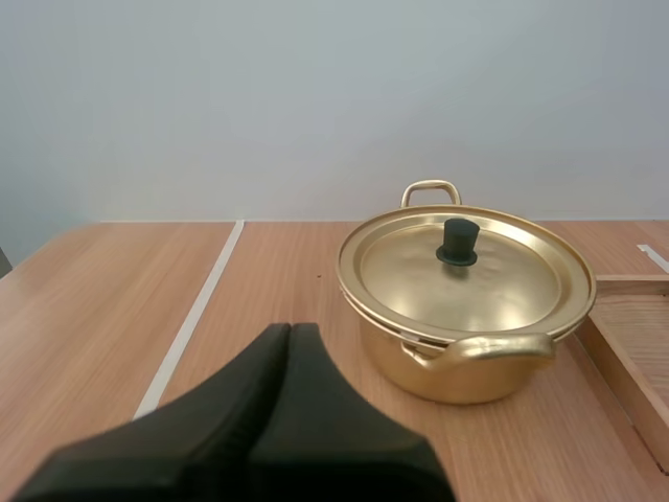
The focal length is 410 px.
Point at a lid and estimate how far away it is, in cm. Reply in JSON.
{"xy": [446, 272], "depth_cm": 26.9}
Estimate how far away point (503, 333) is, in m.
0.199
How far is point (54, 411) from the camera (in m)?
0.270
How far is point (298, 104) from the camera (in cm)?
43.1
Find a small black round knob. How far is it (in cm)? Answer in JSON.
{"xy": [461, 232], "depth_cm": 26.6}
